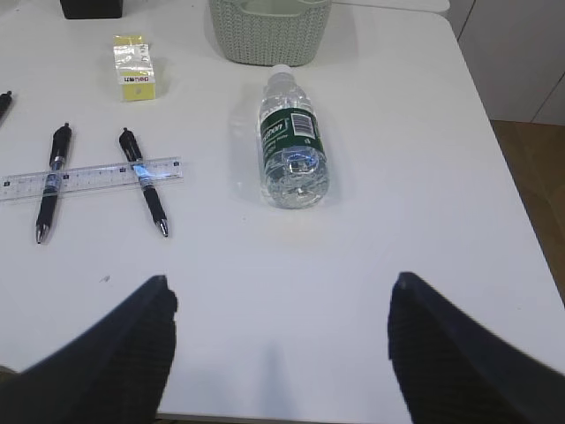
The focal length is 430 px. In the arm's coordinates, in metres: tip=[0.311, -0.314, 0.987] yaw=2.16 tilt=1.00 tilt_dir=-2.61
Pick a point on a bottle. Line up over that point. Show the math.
Bottle: at (291, 142)
Where the gripper would land: (248, 402)
Offset right in the picture ≈ 0.034 m
Offset up in the picture ≈ 0.207 m
Picture right, in the arm's axes = (cos(yaw), sin(yaw)) = (cos(2.16), sin(2.16)) = (-0.556, 0.831)
Picture up, in the arm's axes = (-sin(yaw), cos(yaw)) = (-0.831, -0.556)
Move = offset right * picture right + offset up * picture up = 0.034 * (-0.556, 0.831) + 0.207 * (-0.831, -0.556) = (-0.191, -0.087) m
New position = tip + move = (0.311, -0.314) + (-0.191, -0.087) = (0.120, -0.401) m
Distance to move = sqrt((-0.191)^2 + (-0.087)^2) = 0.210 m
Lined up to begin with (within 0.02 m)? 0.210 >= 0.02, so no
